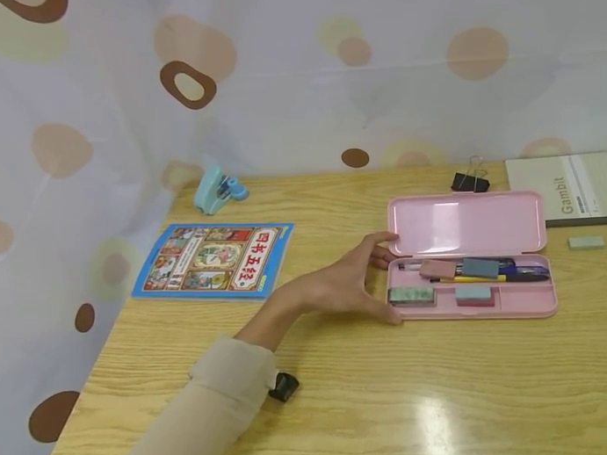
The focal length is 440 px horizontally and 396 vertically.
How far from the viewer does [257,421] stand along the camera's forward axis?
492mm

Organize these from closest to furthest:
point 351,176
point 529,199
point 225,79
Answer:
point 529,199, point 225,79, point 351,176

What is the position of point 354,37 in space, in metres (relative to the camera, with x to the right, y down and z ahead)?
(0.062, -0.250, 0.526)

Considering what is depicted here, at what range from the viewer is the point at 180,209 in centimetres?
76.9

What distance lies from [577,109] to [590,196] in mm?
132

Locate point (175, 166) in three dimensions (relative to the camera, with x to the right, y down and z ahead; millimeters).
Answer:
(-199, -107, 760)

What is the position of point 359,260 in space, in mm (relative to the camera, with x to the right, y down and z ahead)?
(67, 43, 513)

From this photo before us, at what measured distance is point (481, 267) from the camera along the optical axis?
50.7 centimetres

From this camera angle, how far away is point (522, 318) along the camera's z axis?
46.0 centimetres

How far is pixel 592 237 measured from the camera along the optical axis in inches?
19.44

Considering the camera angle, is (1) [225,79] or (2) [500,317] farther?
(1) [225,79]

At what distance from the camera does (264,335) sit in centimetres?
44.9

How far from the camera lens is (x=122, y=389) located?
576 millimetres

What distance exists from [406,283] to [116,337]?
15.44 inches

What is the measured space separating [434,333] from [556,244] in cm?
20.4

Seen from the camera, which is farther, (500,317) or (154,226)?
(154,226)

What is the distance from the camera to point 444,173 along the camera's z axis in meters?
0.660

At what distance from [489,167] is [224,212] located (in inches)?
16.62

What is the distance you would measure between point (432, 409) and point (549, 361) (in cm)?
13.9

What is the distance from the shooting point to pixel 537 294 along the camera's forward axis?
0.464 m

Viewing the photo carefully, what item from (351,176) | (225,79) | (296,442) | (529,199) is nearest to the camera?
(296,442)

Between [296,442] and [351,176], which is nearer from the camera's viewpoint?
[296,442]

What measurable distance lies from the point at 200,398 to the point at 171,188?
46.0 cm
